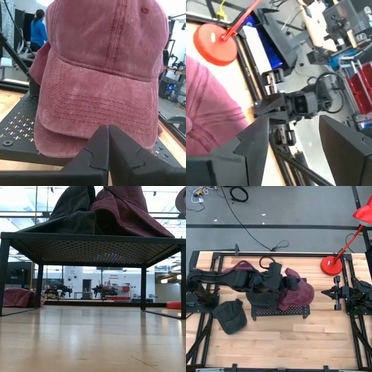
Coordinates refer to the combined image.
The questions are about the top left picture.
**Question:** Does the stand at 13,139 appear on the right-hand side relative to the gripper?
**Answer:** no

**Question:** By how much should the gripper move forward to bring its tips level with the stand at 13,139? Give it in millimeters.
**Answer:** 68 millimeters

